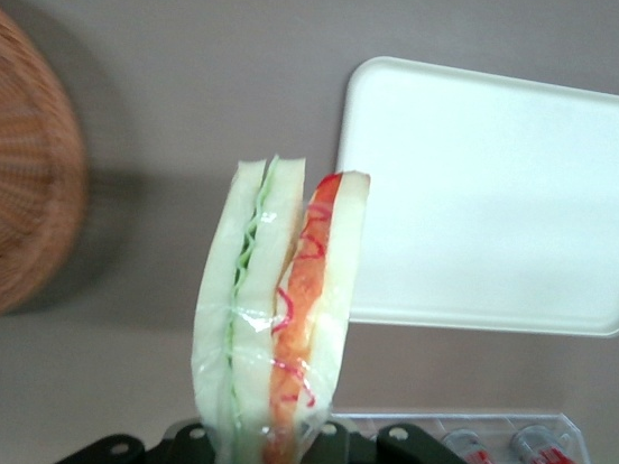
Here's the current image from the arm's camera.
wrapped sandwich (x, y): (276, 318)
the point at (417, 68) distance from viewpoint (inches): 16.1
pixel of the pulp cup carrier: pulp cup carrier not visible
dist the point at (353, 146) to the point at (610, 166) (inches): 11.1
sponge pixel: not in frame
